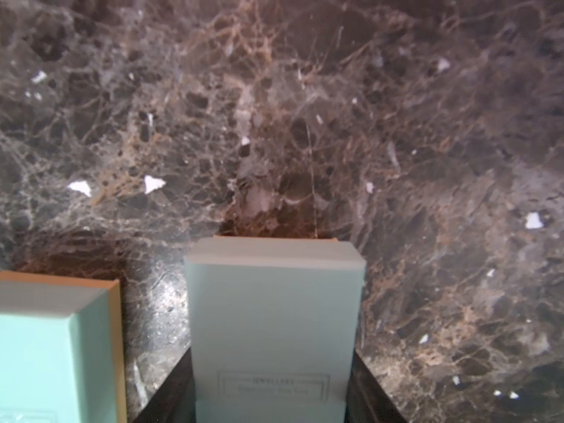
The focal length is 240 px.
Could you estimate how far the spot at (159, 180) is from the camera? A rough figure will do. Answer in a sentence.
The distance from the camera to the spot at (159, 180) comes out to 89 mm.

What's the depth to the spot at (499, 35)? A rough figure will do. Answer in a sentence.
The depth of the spot at (499, 35) is 86 mm.

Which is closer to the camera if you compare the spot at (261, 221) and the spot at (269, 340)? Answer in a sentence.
The nearer to the camera, of the spot at (261, 221) and the spot at (269, 340), is the spot at (269, 340).

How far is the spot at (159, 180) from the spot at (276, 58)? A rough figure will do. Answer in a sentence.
From the spot at (159, 180) to the spot at (276, 58) it is 59 mm.

